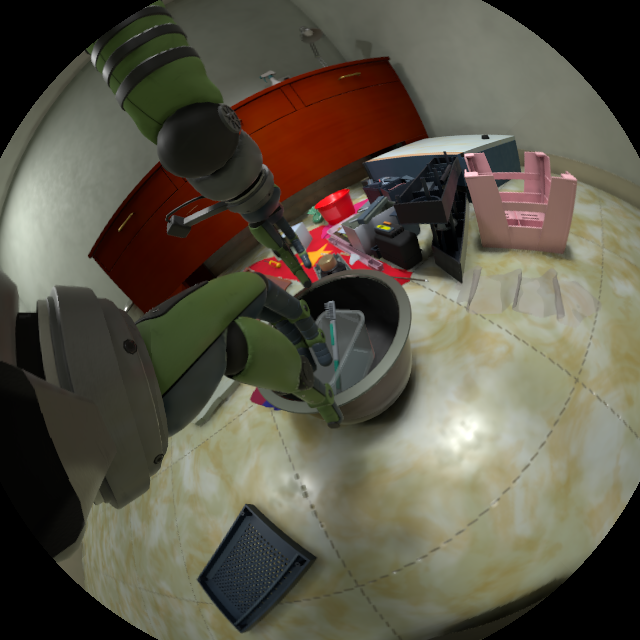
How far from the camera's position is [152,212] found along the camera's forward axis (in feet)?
2.362

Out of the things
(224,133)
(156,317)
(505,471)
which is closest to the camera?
(156,317)

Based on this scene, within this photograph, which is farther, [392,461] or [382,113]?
[382,113]

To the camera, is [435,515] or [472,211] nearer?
[435,515]

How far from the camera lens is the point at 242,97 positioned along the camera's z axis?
794mm

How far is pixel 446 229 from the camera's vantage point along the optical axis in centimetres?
39.5

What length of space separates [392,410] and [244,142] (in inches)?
14.45

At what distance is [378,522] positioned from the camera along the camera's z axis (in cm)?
18.0

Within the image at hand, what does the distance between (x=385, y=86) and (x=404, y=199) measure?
1061 millimetres

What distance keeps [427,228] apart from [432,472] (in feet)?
1.951

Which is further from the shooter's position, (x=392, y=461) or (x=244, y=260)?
(x=244, y=260)

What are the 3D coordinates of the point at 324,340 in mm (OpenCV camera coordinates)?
(4, 19, 195)

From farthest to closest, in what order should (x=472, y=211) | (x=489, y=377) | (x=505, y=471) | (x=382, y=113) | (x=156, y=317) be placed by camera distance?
(x=382, y=113)
(x=472, y=211)
(x=489, y=377)
(x=505, y=471)
(x=156, y=317)

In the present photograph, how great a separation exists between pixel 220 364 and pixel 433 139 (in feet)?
4.291

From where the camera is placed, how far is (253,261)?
3.833 feet

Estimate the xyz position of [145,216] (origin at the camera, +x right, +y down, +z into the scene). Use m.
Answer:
(-0.840, -0.498, 0.714)

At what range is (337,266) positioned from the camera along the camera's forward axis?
57.1cm

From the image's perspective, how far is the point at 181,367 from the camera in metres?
0.051

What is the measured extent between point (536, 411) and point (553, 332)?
0.443 ft

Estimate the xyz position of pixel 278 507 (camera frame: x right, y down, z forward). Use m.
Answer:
(-0.066, 0.299, 0.248)

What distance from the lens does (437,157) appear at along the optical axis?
0.454 metres

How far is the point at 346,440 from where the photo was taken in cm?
28.7

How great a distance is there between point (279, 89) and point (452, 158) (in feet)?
2.750
